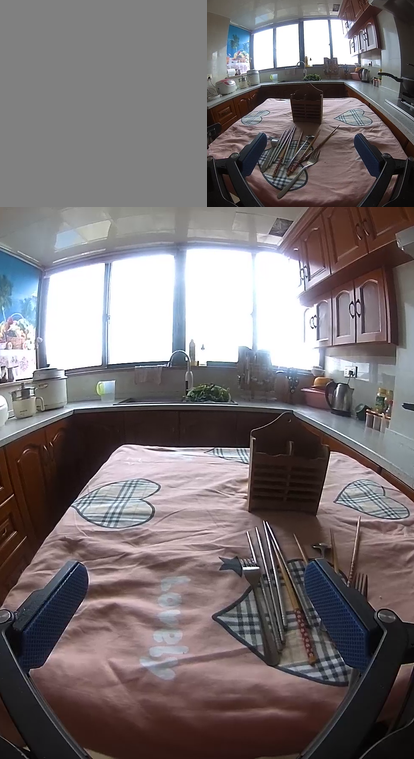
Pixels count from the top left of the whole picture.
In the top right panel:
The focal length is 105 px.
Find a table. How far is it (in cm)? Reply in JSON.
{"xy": [350, 173], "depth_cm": 21.4}
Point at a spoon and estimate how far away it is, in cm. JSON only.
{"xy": [289, 162], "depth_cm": 26.8}
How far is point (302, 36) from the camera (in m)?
2.064
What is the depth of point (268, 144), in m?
0.347
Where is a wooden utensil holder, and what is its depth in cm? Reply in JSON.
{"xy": [306, 105], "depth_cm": 48.0}
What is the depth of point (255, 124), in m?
0.481
